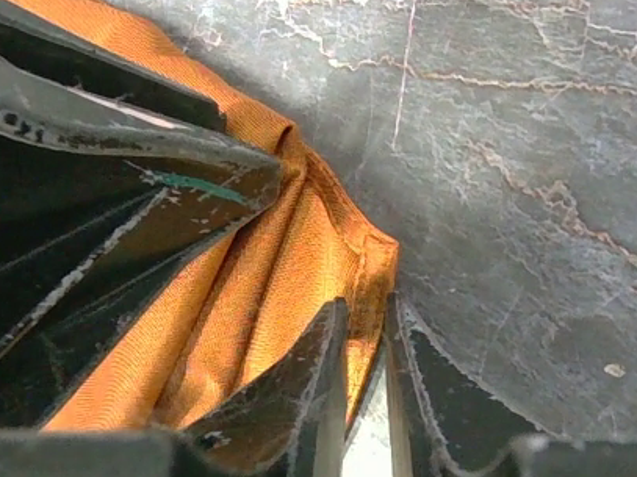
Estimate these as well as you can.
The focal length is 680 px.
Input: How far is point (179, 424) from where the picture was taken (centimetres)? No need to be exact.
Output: Approx. 19 centimetres
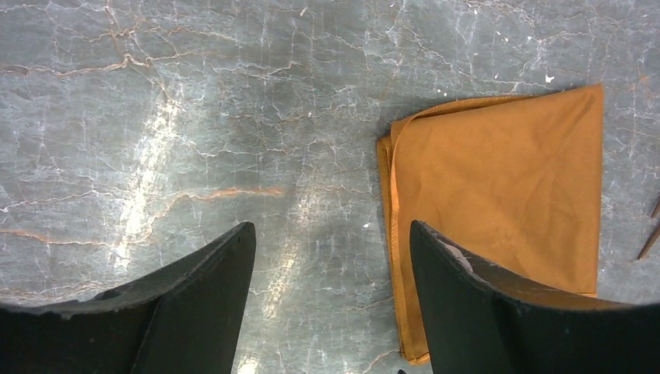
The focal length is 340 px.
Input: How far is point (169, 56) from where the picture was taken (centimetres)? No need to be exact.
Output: Approx. 22 centimetres
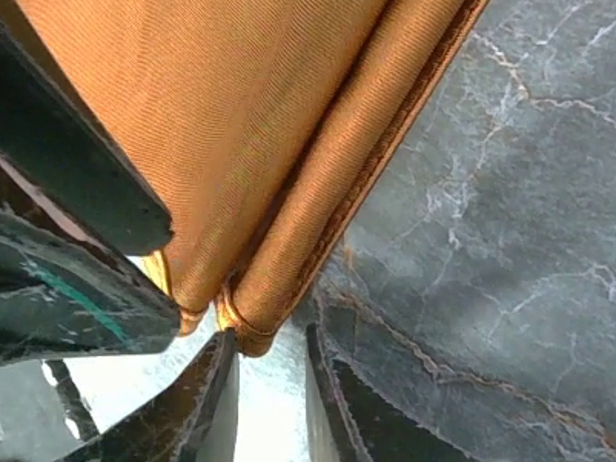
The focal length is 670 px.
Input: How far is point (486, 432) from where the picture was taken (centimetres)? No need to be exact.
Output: Approx. 13 centimetres
